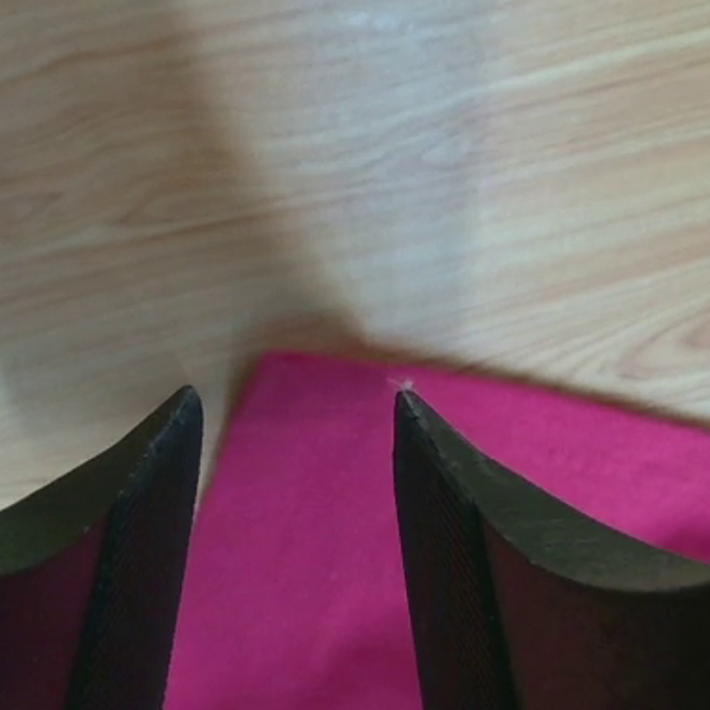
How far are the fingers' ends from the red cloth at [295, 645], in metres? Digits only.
0.091
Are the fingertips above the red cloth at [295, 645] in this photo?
yes
